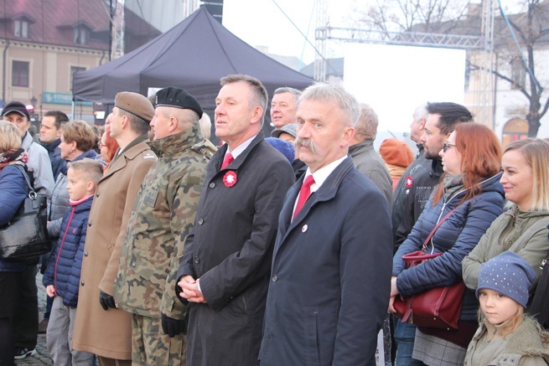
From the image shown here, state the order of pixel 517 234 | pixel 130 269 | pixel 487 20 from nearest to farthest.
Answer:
1. pixel 517 234
2. pixel 130 269
3. pixel 487 20

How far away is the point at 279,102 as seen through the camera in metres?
5.55

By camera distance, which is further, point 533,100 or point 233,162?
point 533,100

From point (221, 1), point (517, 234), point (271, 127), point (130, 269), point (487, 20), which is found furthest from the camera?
point (487, 20)

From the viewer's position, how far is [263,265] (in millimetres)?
3157

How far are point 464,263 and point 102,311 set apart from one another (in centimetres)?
218

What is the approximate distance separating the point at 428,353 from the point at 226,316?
0.99 metres

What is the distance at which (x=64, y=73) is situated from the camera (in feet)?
137

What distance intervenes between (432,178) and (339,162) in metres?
1.48

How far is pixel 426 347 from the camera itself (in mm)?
3263

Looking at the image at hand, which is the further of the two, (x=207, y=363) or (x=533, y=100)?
(x=533, y=100)

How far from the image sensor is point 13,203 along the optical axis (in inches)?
188

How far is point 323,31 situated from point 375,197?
1568cm

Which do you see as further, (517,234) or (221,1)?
(221,1)

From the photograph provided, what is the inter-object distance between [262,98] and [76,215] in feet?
5.99

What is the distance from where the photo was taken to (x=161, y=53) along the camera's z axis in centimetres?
898

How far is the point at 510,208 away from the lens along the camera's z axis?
3.16 m

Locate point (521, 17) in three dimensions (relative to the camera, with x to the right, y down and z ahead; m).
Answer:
(12.42, -8.34, 34.01)

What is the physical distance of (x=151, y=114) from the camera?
431cm

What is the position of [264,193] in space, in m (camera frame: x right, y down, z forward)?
(-0.05, 0.05, 3.18)

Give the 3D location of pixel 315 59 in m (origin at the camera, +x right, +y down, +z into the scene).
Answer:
(1.09, -3.26, 17.77)

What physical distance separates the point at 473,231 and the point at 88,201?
2640mm

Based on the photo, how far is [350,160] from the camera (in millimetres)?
2776
